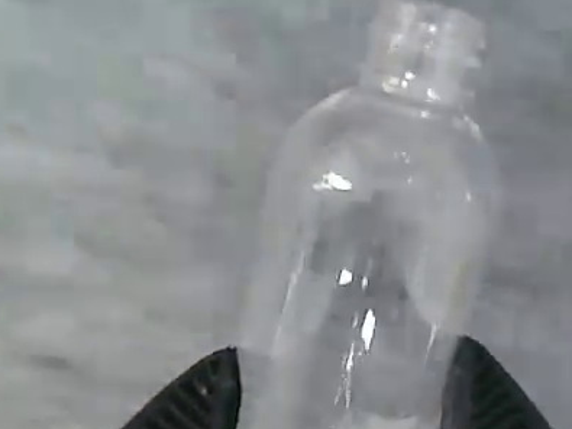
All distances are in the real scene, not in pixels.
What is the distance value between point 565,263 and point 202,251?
80mm

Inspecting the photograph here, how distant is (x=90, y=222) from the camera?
0.465 ft

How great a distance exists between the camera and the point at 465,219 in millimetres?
130

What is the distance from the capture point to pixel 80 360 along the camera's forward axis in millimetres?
149

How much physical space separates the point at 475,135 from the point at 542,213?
0.025m

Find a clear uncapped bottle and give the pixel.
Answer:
(374, 264)

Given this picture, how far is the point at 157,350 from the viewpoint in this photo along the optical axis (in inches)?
5.80

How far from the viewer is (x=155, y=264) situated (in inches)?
5.63

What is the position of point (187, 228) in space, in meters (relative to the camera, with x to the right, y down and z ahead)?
(-0.021, 0.003, 0.141)

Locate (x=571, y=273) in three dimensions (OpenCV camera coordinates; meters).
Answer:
(0.064, 0.013, 0.140)

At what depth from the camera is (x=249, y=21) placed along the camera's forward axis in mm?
132

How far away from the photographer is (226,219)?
0.140m

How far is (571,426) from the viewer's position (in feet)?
0.487

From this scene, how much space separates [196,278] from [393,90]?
0.058 meters

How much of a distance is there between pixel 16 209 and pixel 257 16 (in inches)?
2.47
